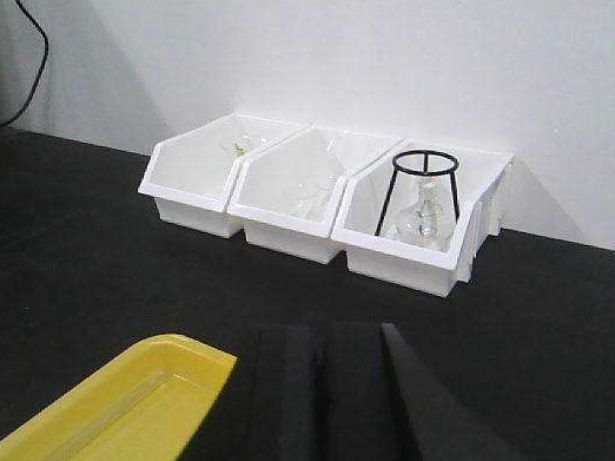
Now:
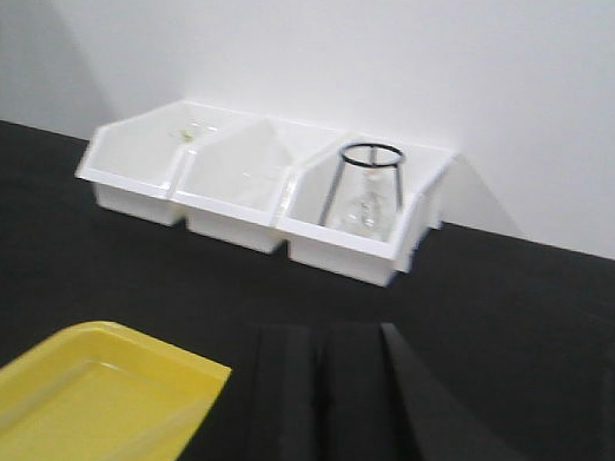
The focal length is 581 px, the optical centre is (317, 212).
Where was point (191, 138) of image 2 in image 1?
[244, 151]
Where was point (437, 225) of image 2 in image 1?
[496, 232]
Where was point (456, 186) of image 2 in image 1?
[513, 191]
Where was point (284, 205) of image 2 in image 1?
[338, 216]
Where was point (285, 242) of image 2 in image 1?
[343, 253]
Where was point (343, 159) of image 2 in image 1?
[395, 168]
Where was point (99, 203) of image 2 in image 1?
[161, 217]
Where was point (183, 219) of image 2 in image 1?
[240, 232]
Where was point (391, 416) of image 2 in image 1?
on the gripper
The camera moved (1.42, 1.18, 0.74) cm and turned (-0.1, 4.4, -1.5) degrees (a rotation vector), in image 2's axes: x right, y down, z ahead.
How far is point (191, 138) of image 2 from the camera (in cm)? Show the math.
Same point in image 1: (244, 151)
Lens distortion: small
Without the rotation = (244, 151) rotated by (0.1, -4.4, 1.5) degrees = (200, 147)
Shift in x = 200 - 191 = 9 px, too small to triangulate
Depth by eye: about 96.8 cm
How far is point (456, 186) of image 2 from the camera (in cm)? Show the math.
Same point in image 1: (513, 191)
Lens distortion: small
Without the rotation = (513, 191) rotated by (0.1, -4.4, 1.5) degrees = (465, 195)
Shift in x = 465 - 456 = 9 px, too small to triangulate
Depth by eye: about 82.7 cm
